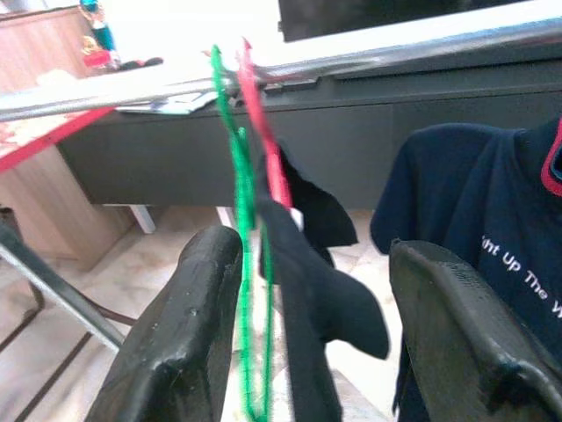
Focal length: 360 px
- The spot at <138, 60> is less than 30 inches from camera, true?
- No
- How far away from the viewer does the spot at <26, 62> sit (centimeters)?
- ~115.0 centimeters
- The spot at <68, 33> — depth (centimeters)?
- ~127.8 centimeters
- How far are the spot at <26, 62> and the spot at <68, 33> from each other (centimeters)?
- ~21.1 centimeters
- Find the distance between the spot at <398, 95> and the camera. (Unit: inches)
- ~32.0 inches
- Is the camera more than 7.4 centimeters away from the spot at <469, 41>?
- Yes
